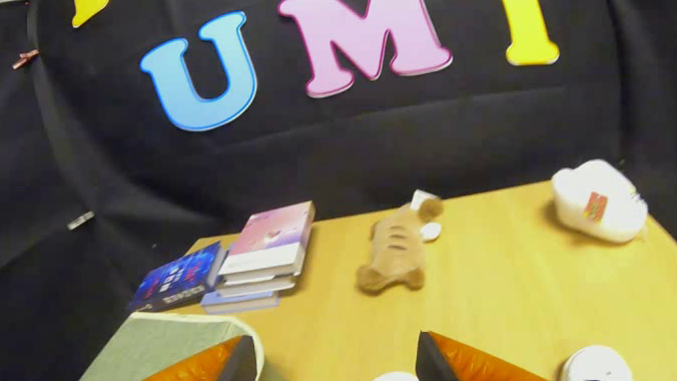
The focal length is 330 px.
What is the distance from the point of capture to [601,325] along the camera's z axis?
303mm

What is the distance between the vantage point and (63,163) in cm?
84.3

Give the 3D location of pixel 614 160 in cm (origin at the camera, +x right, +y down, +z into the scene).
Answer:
(83.5, -11.9, 73.3)

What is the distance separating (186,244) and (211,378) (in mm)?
1037

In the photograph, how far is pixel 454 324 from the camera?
41.9 cm

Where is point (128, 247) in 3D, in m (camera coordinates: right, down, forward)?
(-0.753, 0.222, 0.991)

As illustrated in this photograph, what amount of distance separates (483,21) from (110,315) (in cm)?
149.5

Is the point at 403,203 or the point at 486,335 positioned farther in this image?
the point at 403,203

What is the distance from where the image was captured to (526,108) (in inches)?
27.95

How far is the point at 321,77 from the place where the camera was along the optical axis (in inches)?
28.60

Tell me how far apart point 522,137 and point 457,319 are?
57.3cm

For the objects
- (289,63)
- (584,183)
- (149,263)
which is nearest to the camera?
(584,183)

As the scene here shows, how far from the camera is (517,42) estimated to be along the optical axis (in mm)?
639

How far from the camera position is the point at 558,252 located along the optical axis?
48.2 cm

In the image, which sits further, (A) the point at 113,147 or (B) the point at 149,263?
(B) the point at 149,263

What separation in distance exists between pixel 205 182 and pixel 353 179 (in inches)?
16.54

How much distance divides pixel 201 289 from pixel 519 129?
2.790 feet

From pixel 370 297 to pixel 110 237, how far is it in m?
0.965

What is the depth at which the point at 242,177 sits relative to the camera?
87.2 centimetres

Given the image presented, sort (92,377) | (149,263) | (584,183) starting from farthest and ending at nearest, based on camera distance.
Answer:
(149,263), (584,183), (92,377)

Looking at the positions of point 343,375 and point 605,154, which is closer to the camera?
point 343,375

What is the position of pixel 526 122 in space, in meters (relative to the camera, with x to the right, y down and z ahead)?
(0.475, -0.203, 0.725)

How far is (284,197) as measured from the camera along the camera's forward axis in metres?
0.885
